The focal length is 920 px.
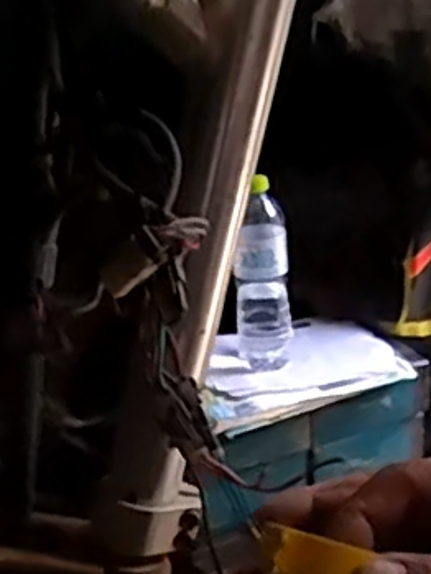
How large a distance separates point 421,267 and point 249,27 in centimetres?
81.9

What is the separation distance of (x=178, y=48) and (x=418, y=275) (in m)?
0.832

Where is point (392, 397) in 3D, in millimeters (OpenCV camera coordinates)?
(213, 132, 1099)

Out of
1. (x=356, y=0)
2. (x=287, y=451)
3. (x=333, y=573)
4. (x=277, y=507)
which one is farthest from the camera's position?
(x=356, y=0)

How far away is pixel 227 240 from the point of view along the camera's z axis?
0.389m

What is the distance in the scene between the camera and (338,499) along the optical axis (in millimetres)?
355

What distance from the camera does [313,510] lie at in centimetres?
35.6

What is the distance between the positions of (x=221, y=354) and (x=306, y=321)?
13.2cm

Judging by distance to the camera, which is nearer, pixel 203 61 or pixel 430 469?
pixel 430 469

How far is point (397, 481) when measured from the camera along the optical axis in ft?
1.038

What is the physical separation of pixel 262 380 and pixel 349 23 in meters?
0.603

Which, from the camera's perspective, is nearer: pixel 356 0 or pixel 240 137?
pixel 240 137

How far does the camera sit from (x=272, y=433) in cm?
106.2

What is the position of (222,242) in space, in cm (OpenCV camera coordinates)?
(0.3, -1.8, 38.9)

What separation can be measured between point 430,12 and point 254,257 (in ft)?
1.686

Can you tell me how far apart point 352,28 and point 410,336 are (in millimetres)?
486

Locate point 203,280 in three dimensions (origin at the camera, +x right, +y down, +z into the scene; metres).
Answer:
(-0.005, -0.002, 0.389)

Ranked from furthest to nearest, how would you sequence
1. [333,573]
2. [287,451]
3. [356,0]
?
1. [356,0]
2. [287,451]
3. [333,573]

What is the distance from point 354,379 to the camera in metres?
1.060

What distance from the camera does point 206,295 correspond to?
39.0 centimetres

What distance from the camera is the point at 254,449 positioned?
3.439ft

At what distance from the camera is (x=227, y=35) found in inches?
14.41
